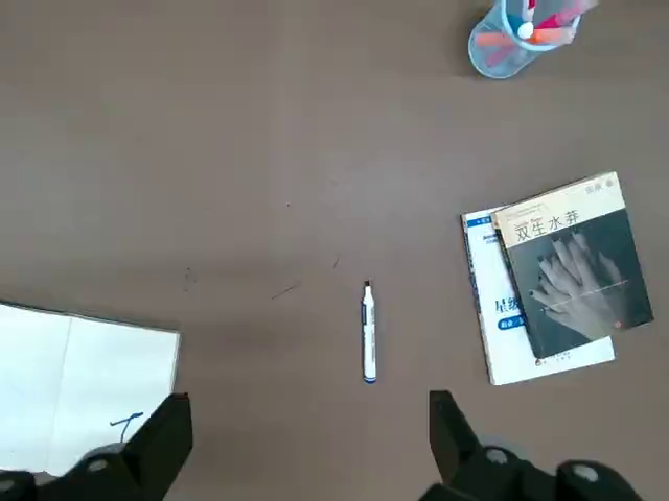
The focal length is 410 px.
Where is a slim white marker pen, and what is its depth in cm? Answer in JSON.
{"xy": [368, 300], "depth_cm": 53.8}
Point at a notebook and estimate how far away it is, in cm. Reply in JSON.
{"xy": [85, 380], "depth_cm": 52.2}
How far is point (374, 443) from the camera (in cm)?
55.4
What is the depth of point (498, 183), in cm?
54.3
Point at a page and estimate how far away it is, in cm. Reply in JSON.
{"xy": [33, 336], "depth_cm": 51.5}
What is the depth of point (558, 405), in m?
0.56
